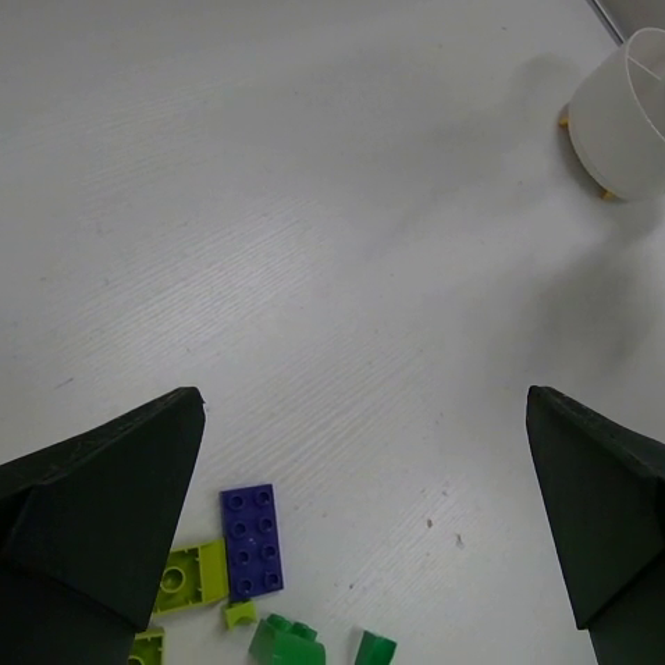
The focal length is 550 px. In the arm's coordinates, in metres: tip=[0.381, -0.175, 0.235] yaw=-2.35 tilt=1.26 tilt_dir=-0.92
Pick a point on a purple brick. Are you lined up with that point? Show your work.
Purple brick: pixel (246, 508)
Spot straight below the gripper: (232, 473)
Error right in the image ≈ 0.008 m
Error up in the image ≈ -0.021 m
Image right, in the arm's axes = (cos(yaw), sin(yaw)) = (cos(-2.35), sin(-2.35)) = (-0.703, -0.711)
Image up, in the arm's axes = (-sin(yaw), cos(yaw)) = (0.711, -0.703)
Move = error right × image right + error up × image up = 0.008 × (-0.703, -0.711) + (-0.021) × (0.711, -0.703) = (-0.021, 0.009) m
Target = tip + move = (0.381, -0.175) + (-0.021, 0.009) = (0.360, -0.166) m
Length of the move = √((-0.021)² + 0.009²) = 0.023 m
Lined up (within 0.02 m)? 0.023 ≥ 0.02, so no
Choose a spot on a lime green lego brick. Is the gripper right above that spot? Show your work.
Lime green lego brick: pixel (194, 578)
Spot straight below the gripper: (232, 473)
Error right in the image ≈ -0.019 m
Error up in the image ≈ -0.059 m
Image right, in the arm's axes = (cos(yaw), sin(yaw)) = (cos(-2.35), sin(-2.35)) = (-0.703, -0.711)
Image up, in the arm's axes = (-sin(yaw), cos(yaw)) = (0.711, -0.703)
Move = error right × image right + error up × image up = -0.019 × (-0.703, -0.711) + (-0.059) × (0.711, -0.703) = (-0.029, 0.055) m
Target = tip + move = (0.381, -0.175) + (-0.029, 0.055) = (0.352, -0.120) m
Length of the move = √((-0.029)² + 0.055²) = 0.062 m
Lined up (within 0.02 m)? 0.062 ≥ 0.02, so no
